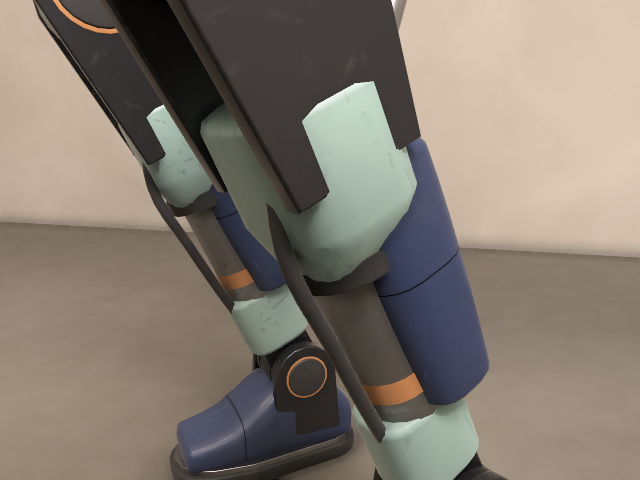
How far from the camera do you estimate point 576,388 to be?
2.416ft

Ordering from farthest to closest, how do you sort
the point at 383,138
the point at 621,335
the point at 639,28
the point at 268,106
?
the point at 639,28, the point at 621,335, the point at 383,138, the point at 268,106

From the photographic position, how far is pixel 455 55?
4.576ft

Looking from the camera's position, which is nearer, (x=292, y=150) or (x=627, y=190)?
(x=292, y=150)

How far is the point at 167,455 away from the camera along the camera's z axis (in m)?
0.603

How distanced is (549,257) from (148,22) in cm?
129.4

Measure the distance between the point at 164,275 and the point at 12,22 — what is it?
3.474 feet

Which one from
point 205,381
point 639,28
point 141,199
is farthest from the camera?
point 141,199

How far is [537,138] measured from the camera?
138.1 cm

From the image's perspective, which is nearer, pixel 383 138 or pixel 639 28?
pixel 383 138

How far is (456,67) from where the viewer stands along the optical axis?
4.593 ft

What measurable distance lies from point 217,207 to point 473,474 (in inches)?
11.41

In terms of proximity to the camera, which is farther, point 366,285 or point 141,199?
point 141,199

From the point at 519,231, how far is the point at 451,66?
1.454 ft

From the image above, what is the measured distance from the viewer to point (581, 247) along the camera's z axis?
1405 millimetres

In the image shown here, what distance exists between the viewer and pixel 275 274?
0.525m

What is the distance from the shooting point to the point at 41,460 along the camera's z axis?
59.6cm

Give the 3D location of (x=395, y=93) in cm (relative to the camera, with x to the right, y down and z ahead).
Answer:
(3.3, -6.4, 24.9)

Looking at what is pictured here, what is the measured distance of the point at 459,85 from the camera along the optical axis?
1.407m

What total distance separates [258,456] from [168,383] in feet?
0.828

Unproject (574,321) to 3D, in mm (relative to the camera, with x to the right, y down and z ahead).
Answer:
(430, 138, 967)

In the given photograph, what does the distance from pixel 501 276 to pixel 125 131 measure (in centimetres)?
96.8

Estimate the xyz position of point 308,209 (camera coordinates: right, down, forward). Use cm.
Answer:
(-0.5, -1.3, 24.2)
